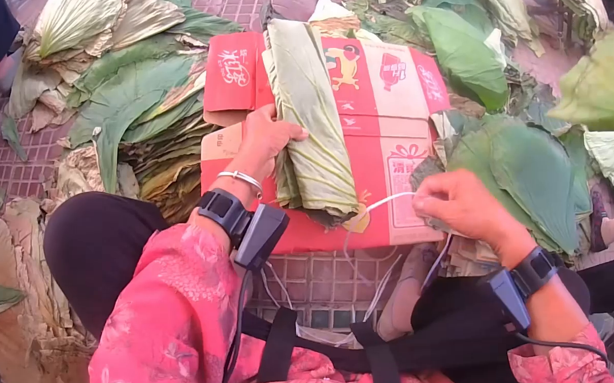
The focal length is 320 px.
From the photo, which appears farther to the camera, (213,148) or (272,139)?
(213,148)

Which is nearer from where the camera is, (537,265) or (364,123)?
(537,265)

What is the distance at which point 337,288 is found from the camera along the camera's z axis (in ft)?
2.208

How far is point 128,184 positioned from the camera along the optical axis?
0.551m

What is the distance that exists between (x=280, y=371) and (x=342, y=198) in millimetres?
238

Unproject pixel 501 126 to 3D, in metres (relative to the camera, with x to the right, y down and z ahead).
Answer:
(0.393, -0.137, 0.546)

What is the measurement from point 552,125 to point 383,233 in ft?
2.728

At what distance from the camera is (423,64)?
0.589m

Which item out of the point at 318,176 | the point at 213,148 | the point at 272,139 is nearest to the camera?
the point at 272,139

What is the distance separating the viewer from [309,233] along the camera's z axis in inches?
18.38

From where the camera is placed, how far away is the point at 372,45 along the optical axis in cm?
57.4

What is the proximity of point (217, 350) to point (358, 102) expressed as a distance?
42.9cm

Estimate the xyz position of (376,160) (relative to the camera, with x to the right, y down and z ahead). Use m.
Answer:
(0.113, -0.051, 0.506)

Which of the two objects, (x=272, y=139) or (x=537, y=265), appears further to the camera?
(x=272, y=139)

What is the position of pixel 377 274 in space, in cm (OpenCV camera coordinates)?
(16.0, 18.7, 68.5)

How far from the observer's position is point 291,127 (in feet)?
1.303

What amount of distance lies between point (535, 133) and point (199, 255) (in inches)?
26.85

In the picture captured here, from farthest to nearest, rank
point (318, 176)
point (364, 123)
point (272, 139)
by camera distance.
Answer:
point (364, 123) > point (318, 176) > point (272, 139)

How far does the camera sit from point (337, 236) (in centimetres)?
46.9

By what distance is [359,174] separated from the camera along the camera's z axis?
50.0 cm

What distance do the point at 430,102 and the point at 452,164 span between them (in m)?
0.134

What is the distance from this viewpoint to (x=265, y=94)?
0.490 metres

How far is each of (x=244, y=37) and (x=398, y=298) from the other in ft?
1.969
